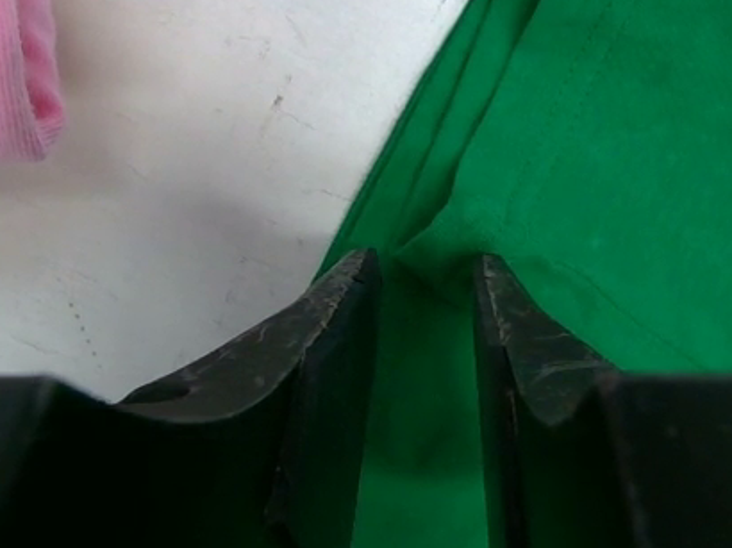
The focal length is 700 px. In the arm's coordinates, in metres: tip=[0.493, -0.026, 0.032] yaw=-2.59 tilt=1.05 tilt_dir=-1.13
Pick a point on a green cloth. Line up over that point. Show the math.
Green cloth: pixel (722, 170)
Going straight down, the gripper lands at: (416, 271)
Gap right in the picture ≈ 0.078 m
Gap up in the picture ≈ 0.025 m
Picture right, in the arm's axes = (cos(yaw), sin(yaw)) = (cos(-2.59), sin(-2.59)) = (-0.852, -0.524)
Picture up, in the arm's axes = (-sin(yaw), cos(yaw)) = (0.524, -0.852)
Move = gap right * picture right + gap up * picture up = 0.078 * (-0.852, -0.524) + 0.025 * (0.524, -0.852) = (-0.053, -0.062) m
Goal = tip + move = (0.493, -0.026) + (-0.053, -0.062) = (0.440, -0.088) m
Length of the move = sqrt((-0.053)^2 + (-0.062)^2) = 0.082 m
Lined up before moving (within 0.02 m)? 0.082 >= 0.02, so no
